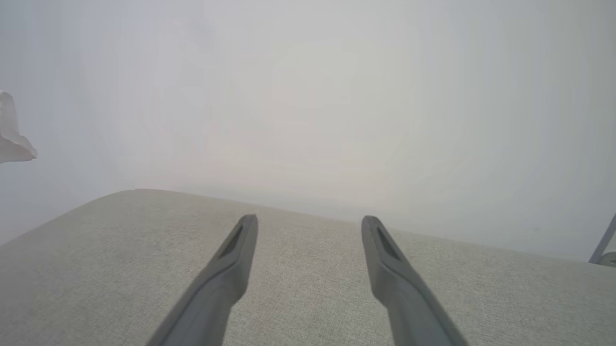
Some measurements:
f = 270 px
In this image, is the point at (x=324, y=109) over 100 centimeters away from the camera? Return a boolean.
false
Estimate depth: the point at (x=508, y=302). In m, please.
Maybe 0.260 meters.
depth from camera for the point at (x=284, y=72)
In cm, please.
Roughly 50.3 centimeters.
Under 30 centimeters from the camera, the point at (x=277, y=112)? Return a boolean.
false
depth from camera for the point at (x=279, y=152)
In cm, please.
Somewhere near 57.5 centimeters.
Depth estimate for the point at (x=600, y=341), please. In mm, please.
About 216 millimeters from the camera.
